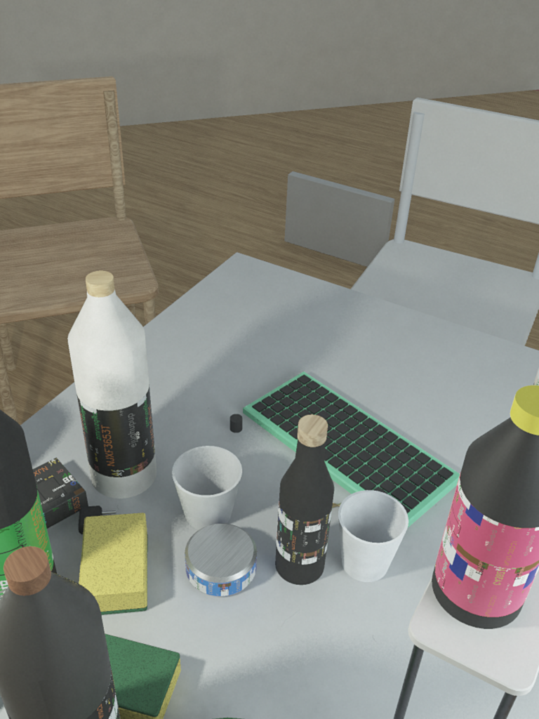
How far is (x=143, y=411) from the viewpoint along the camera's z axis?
913 millimetres

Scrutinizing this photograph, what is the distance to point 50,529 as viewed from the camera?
3.065 feet

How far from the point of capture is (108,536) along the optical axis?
0.88m

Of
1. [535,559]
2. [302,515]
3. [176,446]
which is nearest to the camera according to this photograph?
[535,559]

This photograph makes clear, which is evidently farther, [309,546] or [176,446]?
[176,446]

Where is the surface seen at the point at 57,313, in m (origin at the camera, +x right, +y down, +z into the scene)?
(-0.506, -0.110, 1.779)

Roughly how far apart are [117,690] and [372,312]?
798mm

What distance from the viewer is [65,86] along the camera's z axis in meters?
1.86

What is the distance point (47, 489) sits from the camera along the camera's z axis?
94.6 centimetres

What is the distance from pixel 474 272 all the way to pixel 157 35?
8.053 ft

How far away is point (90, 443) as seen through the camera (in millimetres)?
929

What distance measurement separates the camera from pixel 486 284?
190.9cm

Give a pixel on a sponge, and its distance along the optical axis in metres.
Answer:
(116, 562), 0.850 metres

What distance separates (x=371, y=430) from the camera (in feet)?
3.51

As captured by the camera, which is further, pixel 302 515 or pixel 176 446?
pixel 176 446

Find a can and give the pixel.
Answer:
(220, 559)

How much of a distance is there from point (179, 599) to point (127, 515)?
0.12 metres

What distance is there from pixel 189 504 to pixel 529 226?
2655mm

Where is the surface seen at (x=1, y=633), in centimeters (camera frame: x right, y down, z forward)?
(-19.4, 19.8, 53.9)
